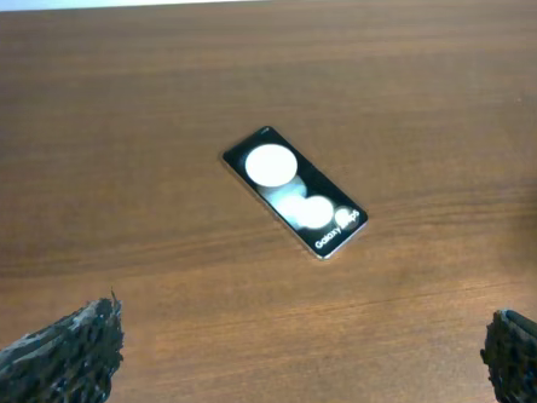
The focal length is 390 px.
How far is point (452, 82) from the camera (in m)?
0.535
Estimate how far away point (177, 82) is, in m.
0.500
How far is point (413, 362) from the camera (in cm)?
34.1
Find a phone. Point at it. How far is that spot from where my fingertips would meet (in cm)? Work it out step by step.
Where the fingertips would meet: at (307, 328), depth ≈ 9.5 cm
Phone: at (317, 211), depth ≈ 40.6 cm
Forward = object depth − fingertip depth = 40.6 − 9.5 = 31.1 cm
Right of the fingertips ≈ 0.7 cm
Down from the fingertips ≈ -1.1 cm
Total distance = √(forward² + right² + down²) = √(31.1² + 0.7² + (-1.1)²) = 31.1 cm
